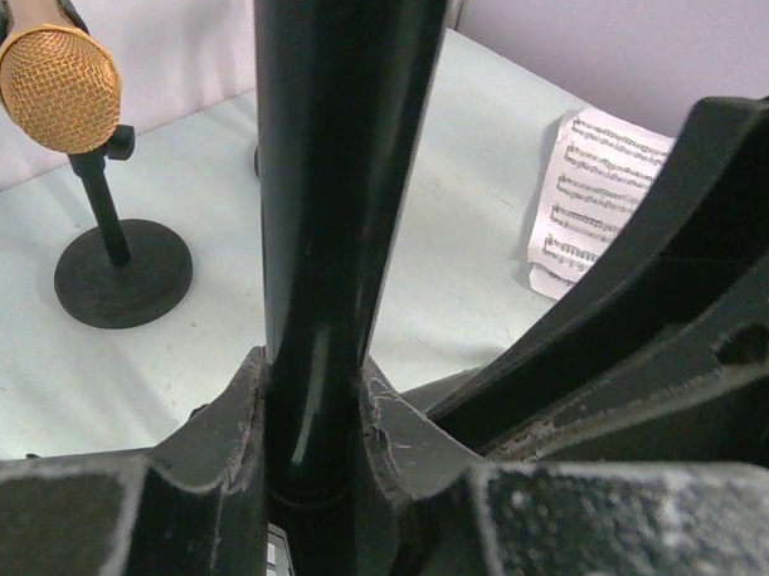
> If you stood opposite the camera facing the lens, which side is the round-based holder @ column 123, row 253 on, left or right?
right
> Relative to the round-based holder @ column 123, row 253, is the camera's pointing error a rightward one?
yes
